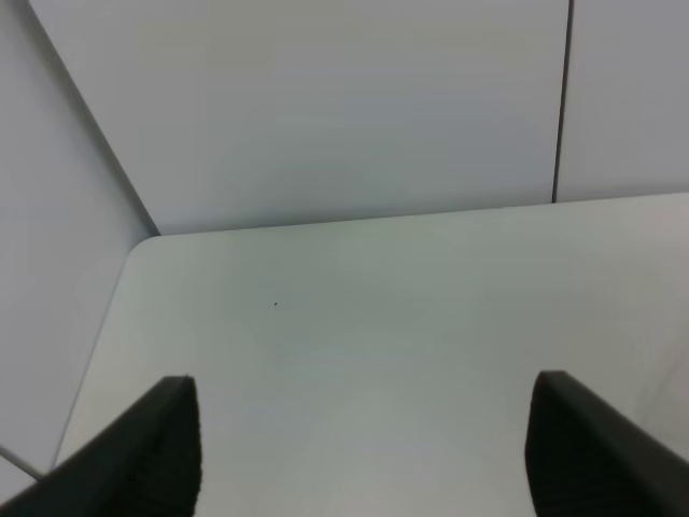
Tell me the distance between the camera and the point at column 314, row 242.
64.7 cm

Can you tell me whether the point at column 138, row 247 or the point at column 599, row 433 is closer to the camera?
the point at column 599, row 433

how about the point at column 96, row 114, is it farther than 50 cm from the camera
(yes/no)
yes

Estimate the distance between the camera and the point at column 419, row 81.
54.7 cm

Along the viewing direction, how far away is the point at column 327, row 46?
52.7 cm

